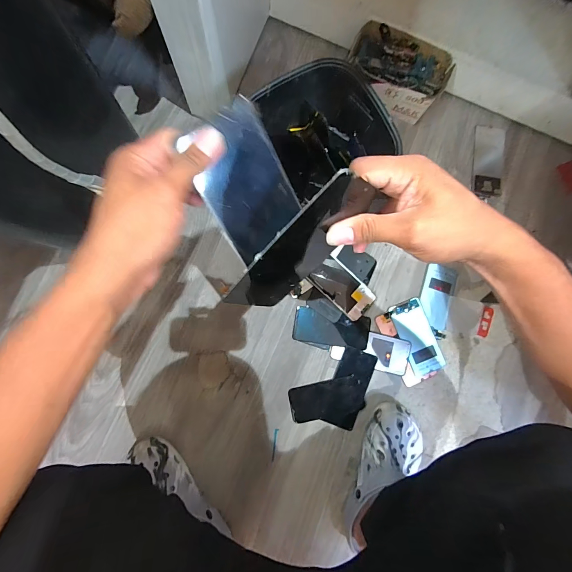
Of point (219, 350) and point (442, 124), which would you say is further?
point (442, 124)

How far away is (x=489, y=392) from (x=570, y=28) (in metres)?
0.775

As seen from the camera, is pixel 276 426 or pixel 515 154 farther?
pixel 515 154

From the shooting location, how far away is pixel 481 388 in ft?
2.204

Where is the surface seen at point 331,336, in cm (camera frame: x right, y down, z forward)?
(9.2, 10.2, 64.9)

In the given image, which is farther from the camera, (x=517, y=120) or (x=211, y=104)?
(x=517, y=120)

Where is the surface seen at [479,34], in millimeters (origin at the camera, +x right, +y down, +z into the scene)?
(370, -482, 609)

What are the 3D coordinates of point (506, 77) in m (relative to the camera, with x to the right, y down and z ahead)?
(0.451, -0.427, 0.650)

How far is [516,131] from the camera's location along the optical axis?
29.05 inches

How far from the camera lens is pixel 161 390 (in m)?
0.611

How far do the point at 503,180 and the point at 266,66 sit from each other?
59.5cm

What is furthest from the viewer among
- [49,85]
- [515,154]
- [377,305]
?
[515,154]

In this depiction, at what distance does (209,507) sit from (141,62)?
892 mm

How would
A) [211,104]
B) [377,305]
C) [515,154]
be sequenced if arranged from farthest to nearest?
[515,154] > [377,305] > [211,104]

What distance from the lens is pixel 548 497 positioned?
28.6cm

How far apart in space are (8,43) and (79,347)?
10.95 inches

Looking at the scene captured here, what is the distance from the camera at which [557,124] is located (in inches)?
27.50

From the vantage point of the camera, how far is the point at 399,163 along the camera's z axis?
9.31 inches

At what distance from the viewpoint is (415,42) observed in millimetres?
636

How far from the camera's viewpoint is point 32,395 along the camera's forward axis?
202 millimetres

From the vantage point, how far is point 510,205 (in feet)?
2.320

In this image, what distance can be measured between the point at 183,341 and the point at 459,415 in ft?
1.914

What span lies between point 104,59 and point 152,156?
0.621m
